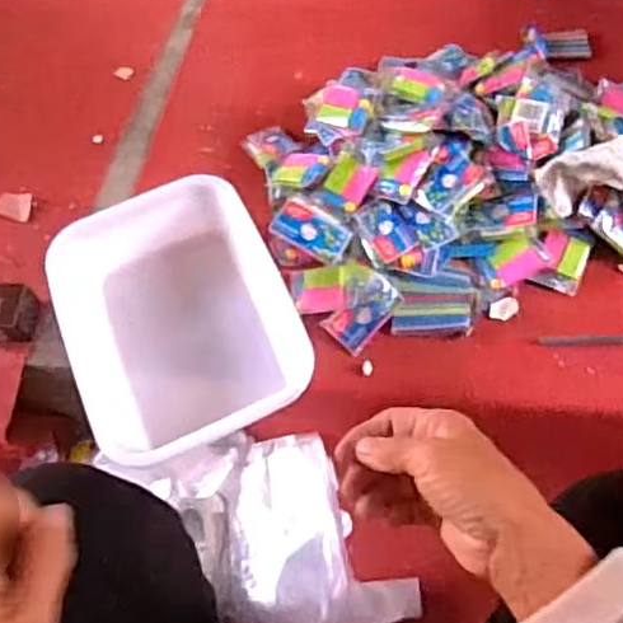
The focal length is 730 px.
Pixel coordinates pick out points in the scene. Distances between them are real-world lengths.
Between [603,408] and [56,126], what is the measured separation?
2.913 feet

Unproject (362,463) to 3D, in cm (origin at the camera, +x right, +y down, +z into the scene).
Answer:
(3.1, 8.7, 43.4)

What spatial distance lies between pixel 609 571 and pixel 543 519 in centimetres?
3.8

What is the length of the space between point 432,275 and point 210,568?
399 millimetres

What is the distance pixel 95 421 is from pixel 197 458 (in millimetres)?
193

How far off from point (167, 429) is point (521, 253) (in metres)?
0.417

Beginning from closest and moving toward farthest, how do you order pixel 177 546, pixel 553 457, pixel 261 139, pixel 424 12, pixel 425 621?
pixel 177 546 < pixel 553 457 < pixel 425 621 < pixel 261 139 < pixel 424 12

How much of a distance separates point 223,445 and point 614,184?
0.523m

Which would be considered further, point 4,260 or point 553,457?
point 4,260

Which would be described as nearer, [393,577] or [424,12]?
[393,577]

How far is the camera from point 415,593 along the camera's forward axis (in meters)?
0.818

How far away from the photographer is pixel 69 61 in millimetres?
1165

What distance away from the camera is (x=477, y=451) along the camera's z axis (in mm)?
407

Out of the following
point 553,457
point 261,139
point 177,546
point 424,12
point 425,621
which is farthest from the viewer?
point 424,12

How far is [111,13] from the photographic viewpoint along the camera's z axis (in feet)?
3.890

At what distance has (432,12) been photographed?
1.041 meters

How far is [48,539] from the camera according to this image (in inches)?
13.86

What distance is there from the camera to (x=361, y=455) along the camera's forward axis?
0.434m

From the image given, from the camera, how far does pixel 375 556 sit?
0.844 meters

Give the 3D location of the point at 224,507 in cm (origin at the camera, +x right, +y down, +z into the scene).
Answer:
(-9.7, 22.0, 86.1)

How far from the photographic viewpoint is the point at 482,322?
0.773 metres

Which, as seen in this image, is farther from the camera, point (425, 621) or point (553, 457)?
point (425, 621)

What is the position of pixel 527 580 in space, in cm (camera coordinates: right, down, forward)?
(11.0, 13.5, 38.0)
